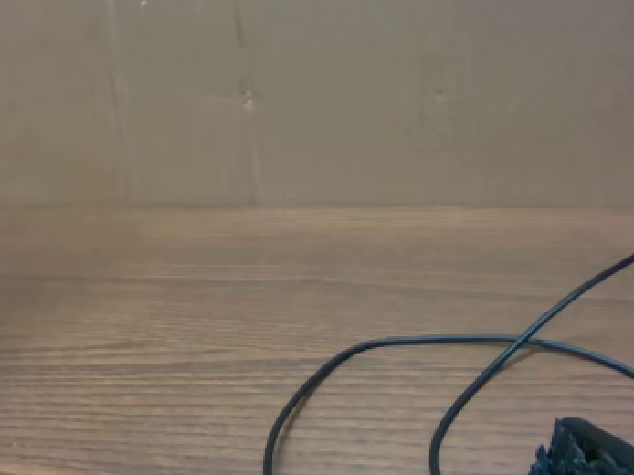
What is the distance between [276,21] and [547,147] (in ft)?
0.942

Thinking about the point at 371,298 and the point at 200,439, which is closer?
the point at 200,439

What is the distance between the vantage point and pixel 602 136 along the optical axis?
0.577 metres

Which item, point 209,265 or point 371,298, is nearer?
point 371,298

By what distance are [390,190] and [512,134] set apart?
5.09 inches

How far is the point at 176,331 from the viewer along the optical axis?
44.8cm

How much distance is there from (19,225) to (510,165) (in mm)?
533

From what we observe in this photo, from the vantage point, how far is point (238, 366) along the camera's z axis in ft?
1.335

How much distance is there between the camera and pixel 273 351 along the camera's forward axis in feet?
1.380

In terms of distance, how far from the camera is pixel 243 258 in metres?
0.548

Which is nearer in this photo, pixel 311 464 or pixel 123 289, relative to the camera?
pixel 311 464

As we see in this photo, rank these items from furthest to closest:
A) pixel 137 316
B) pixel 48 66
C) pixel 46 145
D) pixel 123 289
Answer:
pixel 46 145, pixel 48 66, pixel 123 289, pixel 137 316

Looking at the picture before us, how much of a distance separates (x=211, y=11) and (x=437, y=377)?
40.8 cm

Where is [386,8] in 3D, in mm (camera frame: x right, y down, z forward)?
(64, -213, 555)

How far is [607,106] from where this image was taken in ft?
1.853

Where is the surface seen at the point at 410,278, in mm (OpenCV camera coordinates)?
(76, 34, 504)

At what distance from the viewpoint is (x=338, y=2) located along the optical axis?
1.830 feet

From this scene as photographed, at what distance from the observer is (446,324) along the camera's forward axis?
44.3 cm

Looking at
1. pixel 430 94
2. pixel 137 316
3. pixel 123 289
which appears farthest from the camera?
pixel 430 94

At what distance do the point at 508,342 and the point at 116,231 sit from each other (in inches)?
15.96

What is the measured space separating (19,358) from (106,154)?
0.978ft

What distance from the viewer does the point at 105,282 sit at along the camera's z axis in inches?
20.49

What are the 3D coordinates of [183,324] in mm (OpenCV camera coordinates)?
(-104, 68, 456)
